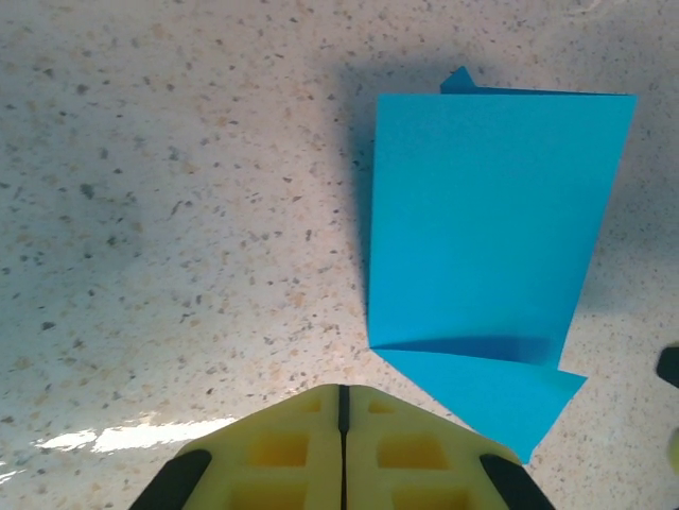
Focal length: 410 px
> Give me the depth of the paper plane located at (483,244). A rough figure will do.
165 millimeters.
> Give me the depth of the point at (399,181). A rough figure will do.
150 millimeters.
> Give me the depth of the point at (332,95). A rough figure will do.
160 millimeters.
